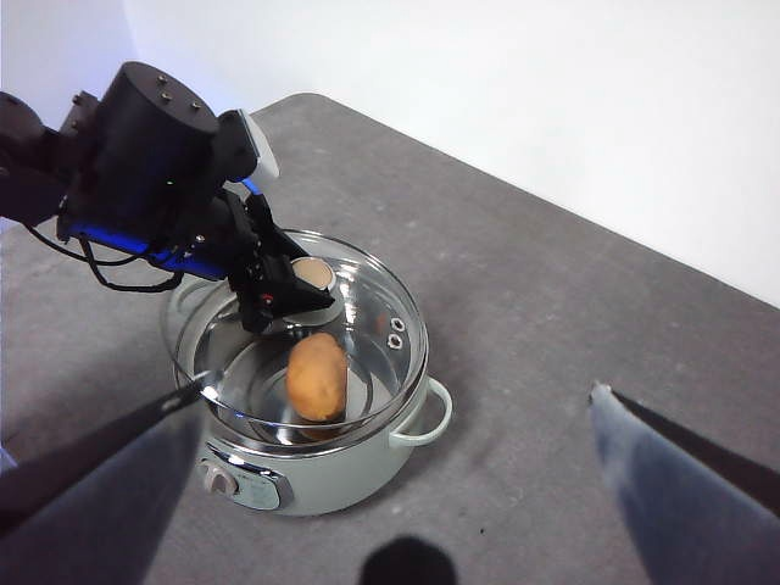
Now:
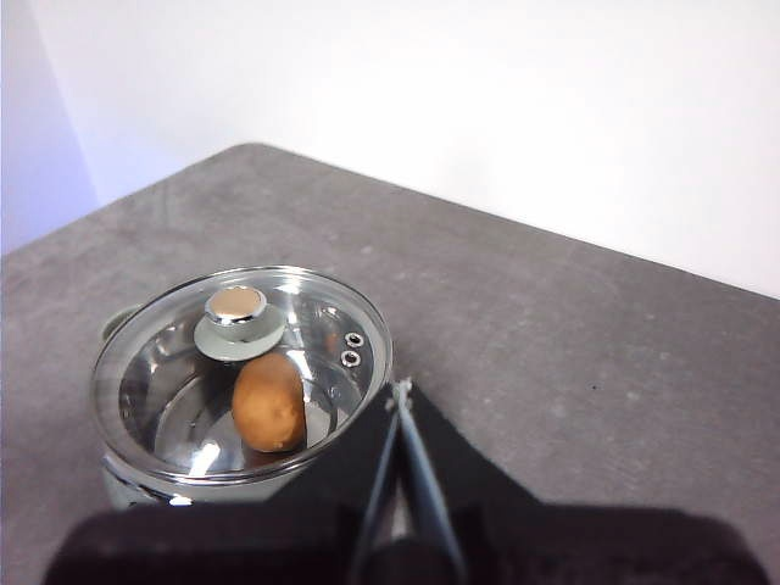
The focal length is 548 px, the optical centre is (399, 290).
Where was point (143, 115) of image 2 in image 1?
[205, 48]
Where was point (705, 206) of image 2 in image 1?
[748, 223]
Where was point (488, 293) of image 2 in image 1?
[521, 282]
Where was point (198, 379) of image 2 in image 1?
[254, 345]
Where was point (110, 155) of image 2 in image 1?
hidden
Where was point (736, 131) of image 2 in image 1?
out of view
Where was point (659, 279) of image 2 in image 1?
[691, 286]
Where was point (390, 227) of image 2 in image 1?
[436, 202]
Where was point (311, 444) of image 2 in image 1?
[349, 418]
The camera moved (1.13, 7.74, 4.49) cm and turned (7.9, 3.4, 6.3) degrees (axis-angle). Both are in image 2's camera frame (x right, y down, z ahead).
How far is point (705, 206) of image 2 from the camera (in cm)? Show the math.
Same point in image 1: (748, 223)
Lens distortion: small
With the camera's turn undone = (748, 223) rotated by (-7.9, -3.4, -6.3) degrees = (695, 265)
Shift in y = 265 - 206 = 59 px
Pixels from centre = 265 - 290 = -25 px
Depth = (focal length * move down - pixels from centre * move ahead) / shift = (548 * 7.74 - (-25) * 4.49) / 59 = (4241.52 - (-112.25)) / 59 = 4353.77 / 59 = 73.8 cm
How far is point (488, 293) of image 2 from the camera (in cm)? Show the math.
Same point in image 1: (521, 282)
Lens distortion: small
With the camera's turn undone = (521, 282) rotated by (-7.9, -3.4, -6.3) degrees = (490, 346)
Shift in y = 346 - 293 = 53 px
Pixels from centre = 346 - 290 = 56 px
Depth = (focal length * move down - pixels from centre * move ahead) / shift = (548 * 7.74 - 56 * 4.49) / 53 = (4241.52 - 251.44) / 53 = 3990.08 / 53 = 75.3 cm
